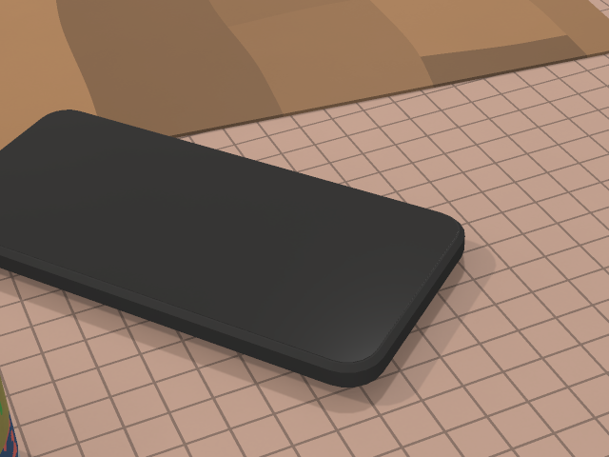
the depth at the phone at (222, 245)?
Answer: The phone at (222, 245) has a depth from the camera of 33.7 cm.
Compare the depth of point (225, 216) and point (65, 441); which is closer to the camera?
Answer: Between point (65, 441) and point (225, 216), the nearer to the camera turns out to be point (65, 441).
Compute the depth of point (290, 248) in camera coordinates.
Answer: Relative to the camera, point (290, 248) sits at a depth of 33.5 cm.
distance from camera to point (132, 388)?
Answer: Relative to the camera, point (132, 388) sits at a depth of 30.7 cm.
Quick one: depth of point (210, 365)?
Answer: The z-distance from the camera to point (210, 365) is 31.3 cm.
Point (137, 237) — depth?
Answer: Along the camera's viewing axis, point (137, 237) is 34.1 cm out.
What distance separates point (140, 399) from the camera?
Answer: The distance between the lens and point (140, 399) is 30.4 cm.
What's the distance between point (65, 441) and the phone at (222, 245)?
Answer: The 3D distance between point (65, 441) and the phone at (222, 245) comes to 7.3 cm.
